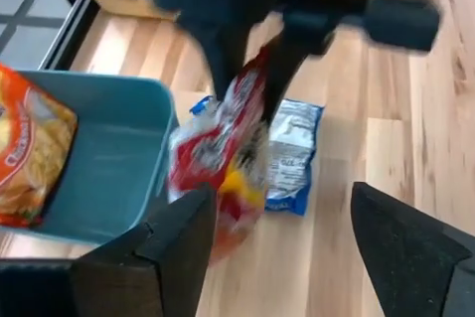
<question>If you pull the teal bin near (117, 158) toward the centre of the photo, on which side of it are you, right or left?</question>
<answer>Right.</answer>
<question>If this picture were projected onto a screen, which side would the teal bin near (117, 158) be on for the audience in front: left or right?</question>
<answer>Left.</answer>
